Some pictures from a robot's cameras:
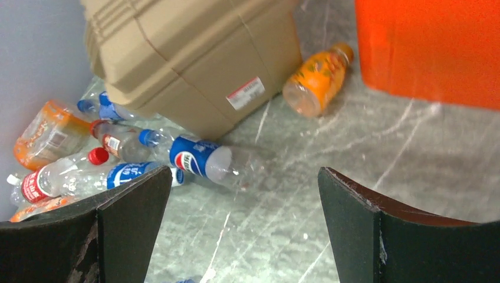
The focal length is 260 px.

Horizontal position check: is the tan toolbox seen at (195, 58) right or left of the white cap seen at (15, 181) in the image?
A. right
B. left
A.
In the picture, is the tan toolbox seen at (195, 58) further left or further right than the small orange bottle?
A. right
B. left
B.
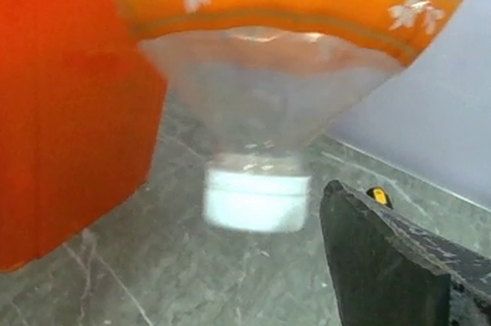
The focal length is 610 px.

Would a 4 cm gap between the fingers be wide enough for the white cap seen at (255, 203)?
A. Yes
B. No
A.
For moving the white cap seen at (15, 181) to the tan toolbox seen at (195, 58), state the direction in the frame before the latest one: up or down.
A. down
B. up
B.
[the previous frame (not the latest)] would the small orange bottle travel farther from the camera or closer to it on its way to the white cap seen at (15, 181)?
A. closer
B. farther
B.
